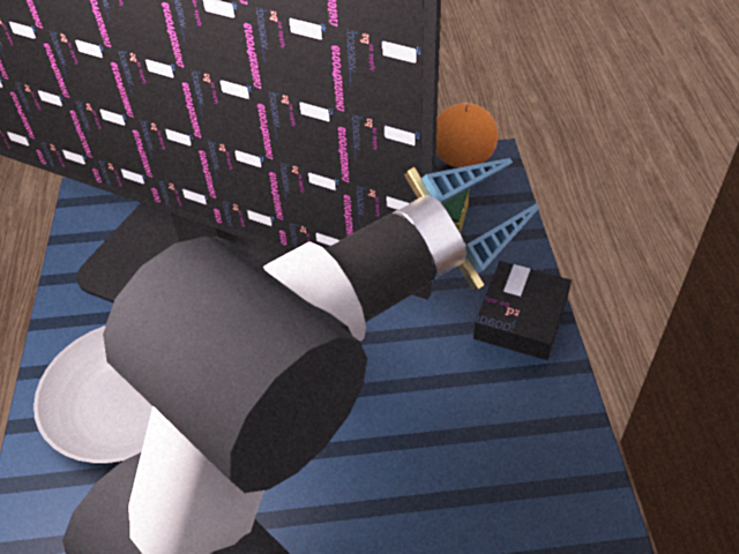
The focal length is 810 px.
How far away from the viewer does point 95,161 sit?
81.7 centimetres

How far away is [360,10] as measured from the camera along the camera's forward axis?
0.543 m

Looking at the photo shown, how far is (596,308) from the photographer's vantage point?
1874 millimetres

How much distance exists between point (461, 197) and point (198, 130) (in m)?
0.302

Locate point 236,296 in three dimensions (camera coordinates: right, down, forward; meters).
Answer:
(-0.068, 0.010, 0.416)

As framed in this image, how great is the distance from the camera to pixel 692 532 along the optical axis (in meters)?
1.323

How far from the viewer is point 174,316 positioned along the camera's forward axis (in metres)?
0.413

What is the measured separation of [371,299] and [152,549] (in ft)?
0.653

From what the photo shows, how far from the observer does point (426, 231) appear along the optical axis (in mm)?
552

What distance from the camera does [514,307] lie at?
784mm

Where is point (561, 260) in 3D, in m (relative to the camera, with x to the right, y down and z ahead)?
(0.473, -0.041, 1.977)

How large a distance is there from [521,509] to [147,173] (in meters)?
0.468

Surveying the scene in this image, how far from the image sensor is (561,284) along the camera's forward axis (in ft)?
2.629

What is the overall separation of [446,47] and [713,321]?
1.647 metres

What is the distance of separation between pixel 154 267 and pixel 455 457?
1.238 feet

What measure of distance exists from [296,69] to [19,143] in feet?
1.313

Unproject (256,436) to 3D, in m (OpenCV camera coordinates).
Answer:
(-0.055, 0.078, 0.398)

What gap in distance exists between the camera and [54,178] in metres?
2.239
